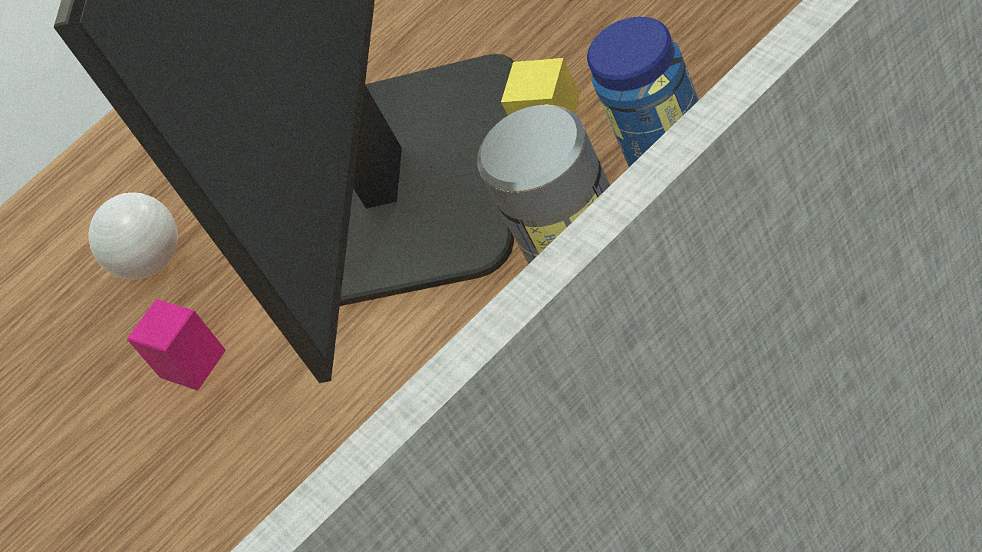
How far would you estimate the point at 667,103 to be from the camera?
112.6 centimetres

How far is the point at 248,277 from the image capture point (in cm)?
97.1

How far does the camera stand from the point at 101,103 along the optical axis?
169.8 centimetres

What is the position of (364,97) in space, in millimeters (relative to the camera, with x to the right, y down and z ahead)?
(-92, -130, 1234)

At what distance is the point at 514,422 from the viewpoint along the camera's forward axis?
2.085ft

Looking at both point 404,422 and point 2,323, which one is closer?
point 404,422

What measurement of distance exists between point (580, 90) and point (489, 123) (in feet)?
0.238

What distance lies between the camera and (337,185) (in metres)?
1.121

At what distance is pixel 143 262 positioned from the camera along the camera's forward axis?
127.7 cm

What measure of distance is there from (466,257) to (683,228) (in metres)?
0.555

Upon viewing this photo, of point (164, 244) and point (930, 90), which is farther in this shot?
point (164, 244)

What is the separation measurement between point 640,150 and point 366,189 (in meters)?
0.215

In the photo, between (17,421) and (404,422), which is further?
(17,421)

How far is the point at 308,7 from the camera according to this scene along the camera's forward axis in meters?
1.133

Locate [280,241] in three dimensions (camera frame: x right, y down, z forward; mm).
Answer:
(-126, -21, 1014)

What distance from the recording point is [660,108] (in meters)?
1.126

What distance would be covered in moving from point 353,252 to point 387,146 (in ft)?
0.279
